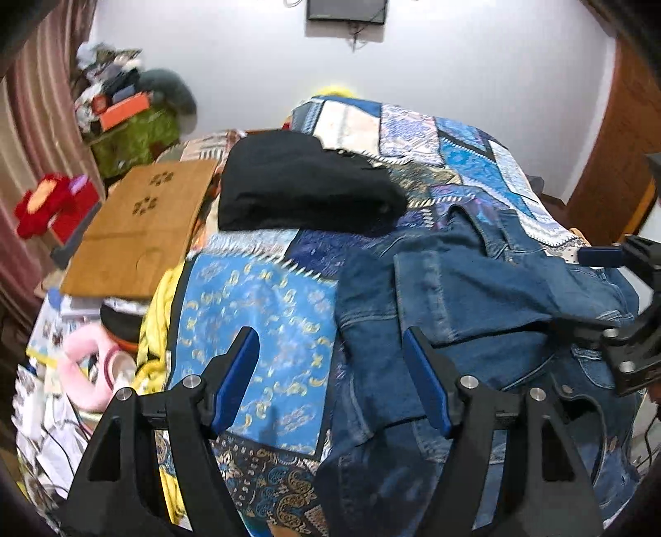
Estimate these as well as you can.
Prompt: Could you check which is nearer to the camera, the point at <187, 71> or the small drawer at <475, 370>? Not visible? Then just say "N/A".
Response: N/A

Prompt: what is distance of the yellow cloth to the camera
Not visible? Then just say "N/A".
Response: 25.8 centimeters.

Prompt: Where along the depth axis is the folded black garment, counting from the camera? Not visible? Then just say "N/A".
Response: 32.5 centimeters.

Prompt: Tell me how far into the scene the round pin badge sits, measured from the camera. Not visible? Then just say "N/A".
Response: N/A

